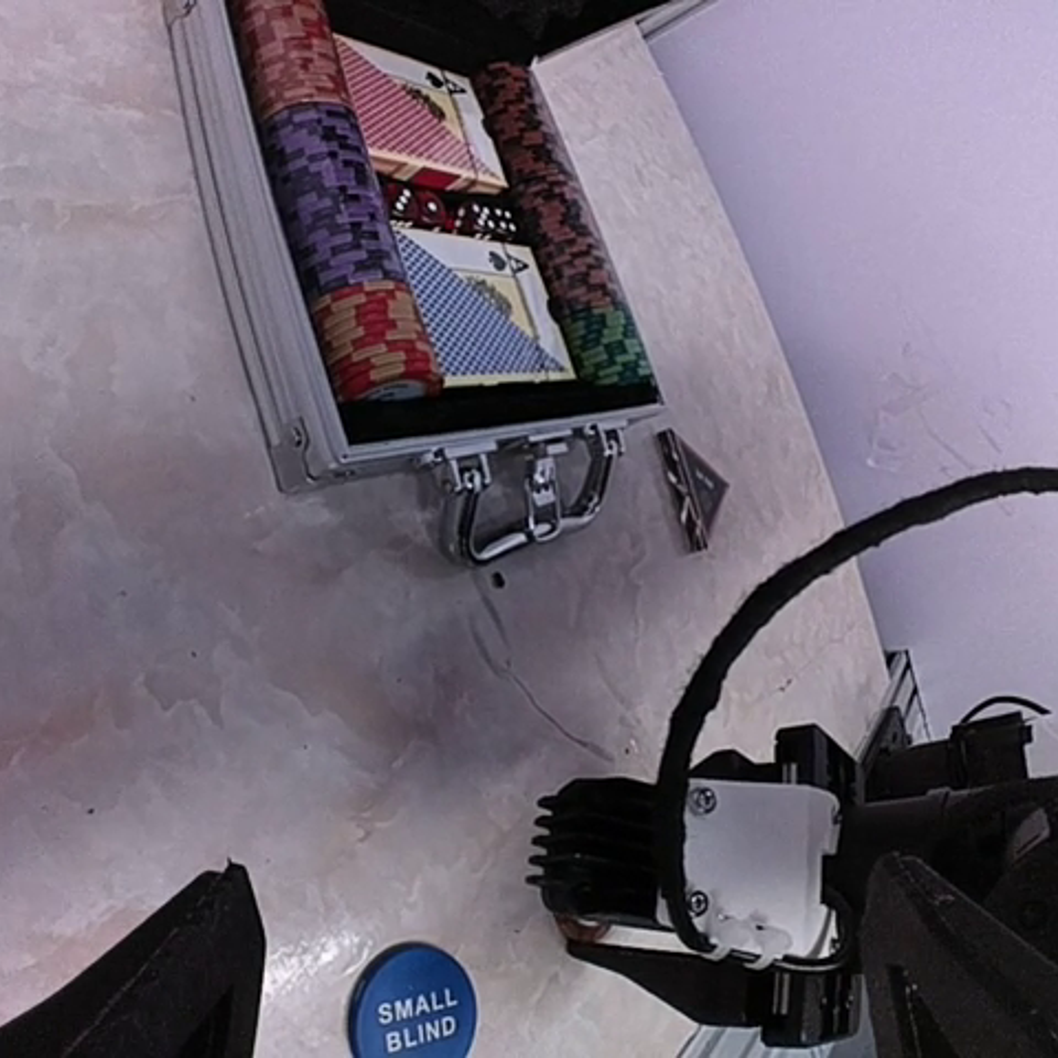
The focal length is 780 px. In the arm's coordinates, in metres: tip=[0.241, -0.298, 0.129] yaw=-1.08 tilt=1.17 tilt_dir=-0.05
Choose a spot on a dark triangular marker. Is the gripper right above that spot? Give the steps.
Dark triangular marker: at (691, 492)
Spot straight below the gripper: (177, 882)
Error right in the picture ~ 0.253 m
Error up in the picture ~ 0.207 m
Picture right, in the arm's axes = (cos(yaw), sin(yaw)) = (cos(-1.08), sin(-1.08)) = (0.471, -0.882)
Picture up, in the arm's axes = (-sin(yaw), cos(yaw)) = (0.882, 0.471)
Move = error right * picture right + error up * picture up = 0.253 * (0.471, -0.882) + 0.207 * (0.882, 0.471) = (0.302, -0.126) m
Target = tip + move = (0.241, -0.298) + (0.302, -0.126) = (0.543, -0.424) m
Distance to move = sqrt(0.302**2 + (-0.126)**2) = 0.327 m
Lined up (within 0.02 m)? 0.327 >= 0.02, so no
